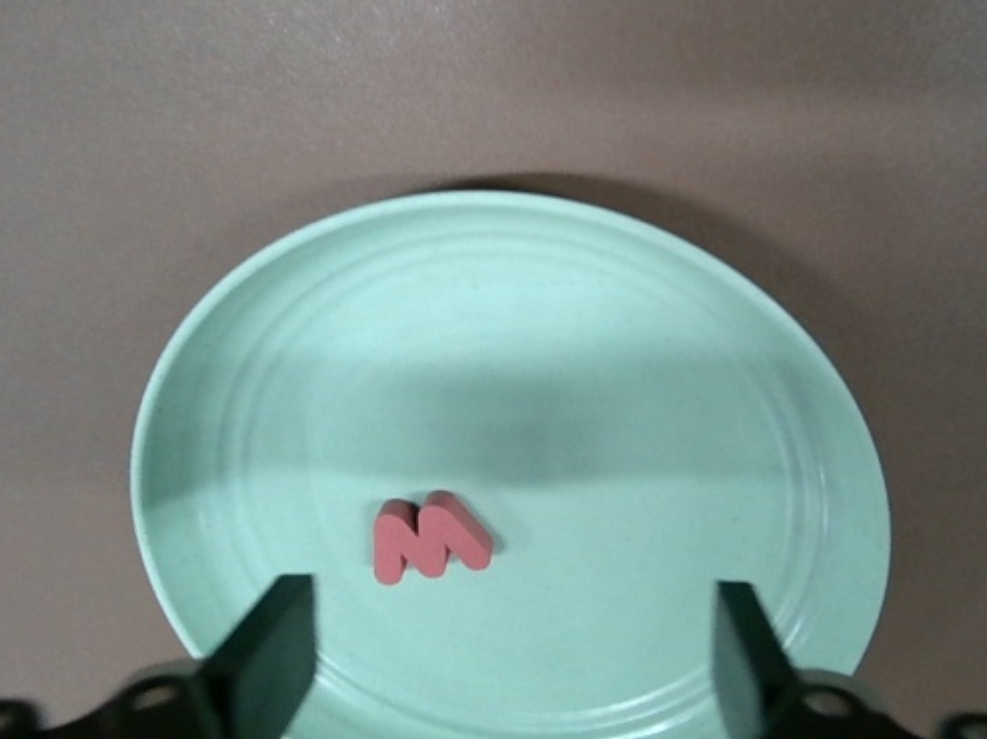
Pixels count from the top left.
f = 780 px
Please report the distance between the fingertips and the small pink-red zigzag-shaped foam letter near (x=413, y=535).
7 cm
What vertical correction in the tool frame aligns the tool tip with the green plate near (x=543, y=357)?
Up by 5 cm
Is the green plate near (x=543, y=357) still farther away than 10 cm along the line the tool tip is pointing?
No
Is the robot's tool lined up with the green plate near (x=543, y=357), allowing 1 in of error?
No
